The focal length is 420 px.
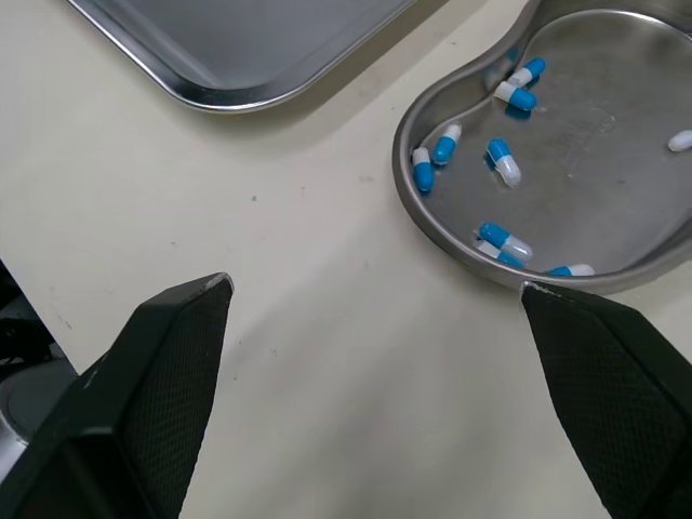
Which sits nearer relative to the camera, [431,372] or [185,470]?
[185,470]

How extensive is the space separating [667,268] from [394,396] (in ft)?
0.33

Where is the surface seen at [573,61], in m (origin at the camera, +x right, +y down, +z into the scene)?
(0.109, -0.095, 0.197)

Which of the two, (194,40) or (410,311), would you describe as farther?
(194,40)

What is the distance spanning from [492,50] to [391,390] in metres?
0.15

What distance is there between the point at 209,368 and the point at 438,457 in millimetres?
88

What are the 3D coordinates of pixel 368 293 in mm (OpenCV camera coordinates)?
(9, 13, 167)

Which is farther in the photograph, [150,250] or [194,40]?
[194,40]

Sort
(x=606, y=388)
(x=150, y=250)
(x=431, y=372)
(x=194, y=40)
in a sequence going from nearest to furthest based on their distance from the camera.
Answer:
(x=606, y=388) → (x=431, y=372) → (x=150, y=250) → (x=194, y=40)

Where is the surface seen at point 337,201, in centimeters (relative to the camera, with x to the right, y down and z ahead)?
(-0.3, -2.6, 18.4)

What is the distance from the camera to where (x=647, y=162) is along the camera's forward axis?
0.574ft

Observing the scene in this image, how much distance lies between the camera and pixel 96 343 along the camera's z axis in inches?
6.78

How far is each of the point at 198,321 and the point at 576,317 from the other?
0.07 m

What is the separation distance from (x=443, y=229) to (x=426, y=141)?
2.20 inches

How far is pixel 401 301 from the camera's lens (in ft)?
0.54

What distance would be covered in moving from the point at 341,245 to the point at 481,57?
0.10 m

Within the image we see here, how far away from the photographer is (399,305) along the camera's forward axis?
16.5cm

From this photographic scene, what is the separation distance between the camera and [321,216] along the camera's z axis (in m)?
0.18

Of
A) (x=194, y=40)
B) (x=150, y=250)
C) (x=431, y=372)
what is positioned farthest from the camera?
(x=194, y=40)

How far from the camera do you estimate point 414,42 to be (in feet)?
0.70

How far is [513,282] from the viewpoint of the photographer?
137 mm

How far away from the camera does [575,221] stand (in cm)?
16.7

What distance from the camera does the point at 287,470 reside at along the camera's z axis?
140 millimetres
